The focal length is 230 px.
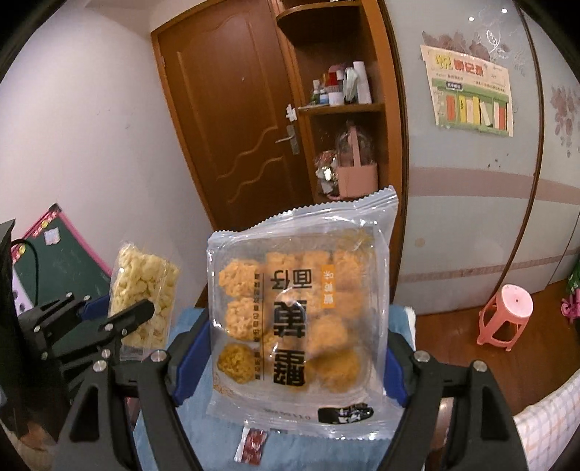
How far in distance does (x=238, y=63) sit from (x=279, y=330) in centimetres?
150.7

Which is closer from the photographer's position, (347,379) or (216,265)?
(347,379)

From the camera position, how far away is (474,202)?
69.2 cm

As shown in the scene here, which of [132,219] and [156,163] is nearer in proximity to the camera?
[132,219]

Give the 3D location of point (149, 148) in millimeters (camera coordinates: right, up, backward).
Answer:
(-865, 558, -1120)

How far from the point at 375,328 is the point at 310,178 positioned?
1427 mm

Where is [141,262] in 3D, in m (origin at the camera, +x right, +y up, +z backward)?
(-0.124, -0.020, -0.156)

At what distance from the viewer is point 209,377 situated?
448 mm

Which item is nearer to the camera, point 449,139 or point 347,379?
point 347,379

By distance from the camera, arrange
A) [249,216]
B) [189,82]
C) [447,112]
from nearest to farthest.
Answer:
1. [447,112]
2. [189,82]
3. [249,216]

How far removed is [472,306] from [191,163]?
2.192 m

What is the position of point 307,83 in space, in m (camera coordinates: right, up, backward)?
(0.100, 0.883, -1.078)

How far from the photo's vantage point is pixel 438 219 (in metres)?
0.777

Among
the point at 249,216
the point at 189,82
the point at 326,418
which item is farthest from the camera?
the point at 249,216

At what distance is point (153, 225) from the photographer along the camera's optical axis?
116.6cm

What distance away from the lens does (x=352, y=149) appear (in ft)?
2.765

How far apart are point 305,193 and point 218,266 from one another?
1.453m

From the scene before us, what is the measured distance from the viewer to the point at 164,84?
1127mm

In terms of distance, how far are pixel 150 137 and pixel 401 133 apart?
1.367 meters

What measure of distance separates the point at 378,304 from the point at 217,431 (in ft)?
1.648

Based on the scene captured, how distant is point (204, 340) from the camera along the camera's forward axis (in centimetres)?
8.9

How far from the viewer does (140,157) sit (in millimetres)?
1054

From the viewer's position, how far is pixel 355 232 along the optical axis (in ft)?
0.308
